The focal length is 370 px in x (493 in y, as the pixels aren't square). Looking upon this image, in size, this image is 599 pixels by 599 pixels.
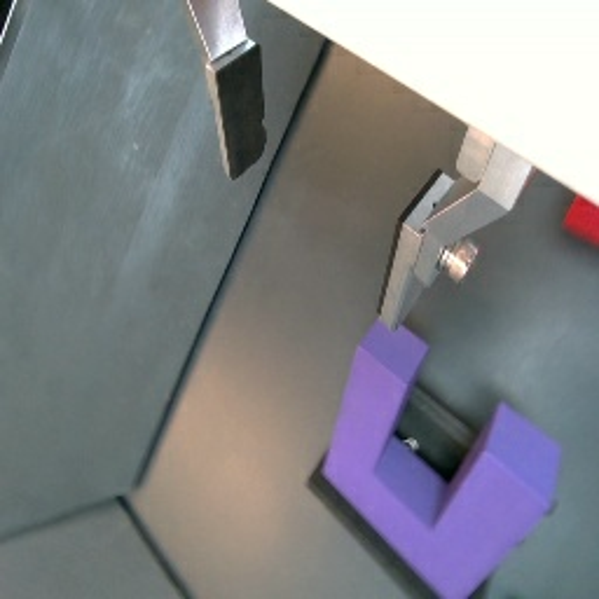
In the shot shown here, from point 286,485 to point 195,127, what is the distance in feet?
0.784

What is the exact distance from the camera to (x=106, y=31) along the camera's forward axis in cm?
28.3

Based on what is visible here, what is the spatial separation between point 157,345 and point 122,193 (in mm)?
105

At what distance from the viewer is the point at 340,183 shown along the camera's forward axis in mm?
310

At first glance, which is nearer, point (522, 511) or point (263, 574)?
point (522, 511)

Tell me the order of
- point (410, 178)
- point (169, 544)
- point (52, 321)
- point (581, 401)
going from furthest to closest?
point (169, 544) > point (52, 321) > point (410, 178) > point (581, 401)

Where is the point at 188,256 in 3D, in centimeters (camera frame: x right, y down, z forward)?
(-9.4, -2.9, 32.8)

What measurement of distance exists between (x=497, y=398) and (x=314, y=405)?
133mm

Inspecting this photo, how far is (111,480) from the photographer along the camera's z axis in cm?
34.6

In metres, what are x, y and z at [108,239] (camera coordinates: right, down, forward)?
(-0.157, -0.038, 0.310)

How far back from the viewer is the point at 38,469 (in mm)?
329

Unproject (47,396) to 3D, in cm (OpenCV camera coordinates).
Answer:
(-21.7, 6.5, 32.0)

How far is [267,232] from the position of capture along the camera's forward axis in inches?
13.12

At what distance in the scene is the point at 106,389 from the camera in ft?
1.088

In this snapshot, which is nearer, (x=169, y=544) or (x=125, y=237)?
(x=125, y=237)

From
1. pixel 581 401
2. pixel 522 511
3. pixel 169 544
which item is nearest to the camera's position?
pixel 522 511

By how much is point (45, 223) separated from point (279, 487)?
0.252 metres

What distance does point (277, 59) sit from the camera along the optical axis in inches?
12.46

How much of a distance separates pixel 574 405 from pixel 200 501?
29.6cm

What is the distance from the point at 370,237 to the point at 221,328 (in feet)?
0.492

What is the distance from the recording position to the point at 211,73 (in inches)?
5.35

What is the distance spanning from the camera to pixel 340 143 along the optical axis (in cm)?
31.4

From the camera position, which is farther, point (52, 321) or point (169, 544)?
point (169, 544)
